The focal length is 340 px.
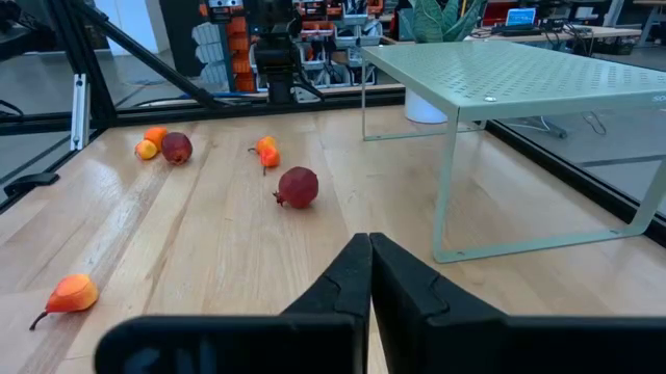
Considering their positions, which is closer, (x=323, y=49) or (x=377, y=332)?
(x=377, y=332)

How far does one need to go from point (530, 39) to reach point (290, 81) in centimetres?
236.7

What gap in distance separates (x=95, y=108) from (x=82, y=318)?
1.782 ft

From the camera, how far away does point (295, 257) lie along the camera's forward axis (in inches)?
13.46

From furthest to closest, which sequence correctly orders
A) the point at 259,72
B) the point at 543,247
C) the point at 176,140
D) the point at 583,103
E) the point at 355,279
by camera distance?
the point at 259,72, the point at 176,140, the point at 543,247, the point at 583,103, the point at 355,279

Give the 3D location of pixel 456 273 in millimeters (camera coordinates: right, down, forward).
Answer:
(115, 80, 314)

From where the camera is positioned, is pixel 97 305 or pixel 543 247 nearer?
pixel 97 305

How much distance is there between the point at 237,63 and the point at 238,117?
2193 mm

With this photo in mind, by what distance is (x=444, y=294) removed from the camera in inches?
2.53

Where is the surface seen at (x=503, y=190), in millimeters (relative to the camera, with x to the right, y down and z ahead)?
(221, 3, 436)

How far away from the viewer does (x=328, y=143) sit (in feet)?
1.902

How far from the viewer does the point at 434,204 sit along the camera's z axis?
0.412 m

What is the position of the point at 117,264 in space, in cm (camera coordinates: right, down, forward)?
(-22.3, 7.8, 34.1)

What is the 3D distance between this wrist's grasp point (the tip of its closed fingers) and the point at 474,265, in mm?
253

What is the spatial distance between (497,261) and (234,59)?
2.737m

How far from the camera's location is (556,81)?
30.1 centimetres

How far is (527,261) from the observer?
1.064 feet

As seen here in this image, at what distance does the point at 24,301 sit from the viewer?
0.304 metres

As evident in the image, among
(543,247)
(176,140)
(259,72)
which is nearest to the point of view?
(543,247)

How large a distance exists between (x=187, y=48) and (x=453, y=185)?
3.561 meters

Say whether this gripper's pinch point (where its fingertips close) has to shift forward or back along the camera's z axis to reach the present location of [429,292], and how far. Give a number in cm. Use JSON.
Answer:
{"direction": "back", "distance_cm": 4.4}

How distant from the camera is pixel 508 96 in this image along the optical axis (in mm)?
267

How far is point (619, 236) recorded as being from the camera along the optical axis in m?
0.349

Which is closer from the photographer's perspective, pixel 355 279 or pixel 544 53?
pixel 355 279

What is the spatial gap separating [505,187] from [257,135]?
0.423m

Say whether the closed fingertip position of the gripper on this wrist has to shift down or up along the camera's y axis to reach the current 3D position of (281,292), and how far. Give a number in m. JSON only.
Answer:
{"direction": "down", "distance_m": 0.076}

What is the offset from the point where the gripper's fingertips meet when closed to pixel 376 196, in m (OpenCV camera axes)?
(0.044, -0.008, 0.323)
